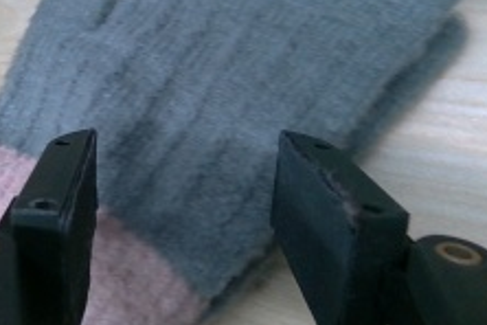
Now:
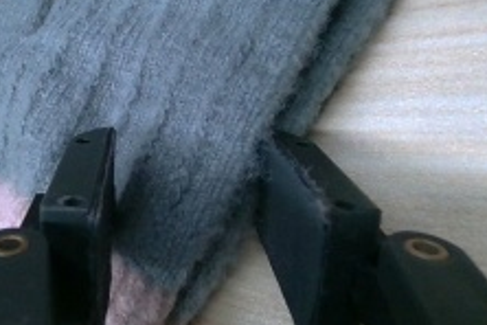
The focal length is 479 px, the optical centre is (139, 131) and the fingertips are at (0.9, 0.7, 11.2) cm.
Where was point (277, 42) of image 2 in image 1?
[337, 102]
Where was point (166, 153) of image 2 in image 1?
[221, 177]
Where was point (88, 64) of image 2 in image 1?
[152, 76]
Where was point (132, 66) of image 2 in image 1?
[196, 90]
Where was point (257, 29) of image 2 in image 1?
[321, 86]
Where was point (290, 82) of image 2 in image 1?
[343, 140]
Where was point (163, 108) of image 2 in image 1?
[223, 137]
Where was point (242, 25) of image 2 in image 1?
[307, 78]
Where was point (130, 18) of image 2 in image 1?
[198, 43]
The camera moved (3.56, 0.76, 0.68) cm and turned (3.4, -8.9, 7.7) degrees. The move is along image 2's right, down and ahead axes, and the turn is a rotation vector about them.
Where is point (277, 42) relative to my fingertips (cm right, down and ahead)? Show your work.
In image 1: (337, 102)
Lens distortion: small
Corrected for the turn = (337, 102) rotated by (-3.4, 8.9, -7.7) degrees = (425, 96)
Shift in x = 425 - 277 = 148 px
Pixels from centre = 425 - 139 = 286 px
Depth = (focal length * move right - pixels from centre * move ahead) / shift = (479 * 3.56 - 286 * 0.68) / 148 = (1705.24 - 194.48) / 148 = 1510.76 / 148 = 10.2 cm
Right of the camera = (x - centre x) * depth / focal length = (277 - 139) * 10.2 / 479 = 2.9 cm
Down from the camera = (y - centre y) * depth / focal length = (42 - 131) * 10.2 / 479 = -1.9 cm
From the fingertips = (right, down, depth) - fingertips = (2.9, -1.9, 10.2) - (0.9, 0.7, 11.2) = (2.0, -2.6, -1.0) cm
Between the fingers? no
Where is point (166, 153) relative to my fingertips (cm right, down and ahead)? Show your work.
In image 1: (221, 177)
Lens distortion: small
Corrected for the turn = (221, 177) rotated by (-3.4, 8.9, -7.7) degrees = (309, 191)
Shift in x = 309 - 166 = 143 px
Pixels from centre = 309 - 139 = 170 px
Depth = (focal length * move right - pixels from centre * move ahead) / shift = (479 * 3.56 - 170 * 0.68) / 143 = (1705.24 - 115.6) / 143 = 1589.64 / 143 = 11.1 cm
Right of the camera = (x - centre x) * depth / focal length = (166 - 139) * 11.1 / 479 = 0.6 cm
Down from the camera = (y - centre y) * depth / focal length = (153 - 131) * 11.1 / 479 = 0.5 cm
From the fingertips = (right, down, depth) - fingertips = (0.6, 0.5, 11.1) - (0.9, 0.7, 11.2) = (-0.3, -0.2, -0.1) cm
Between the fingers? yes
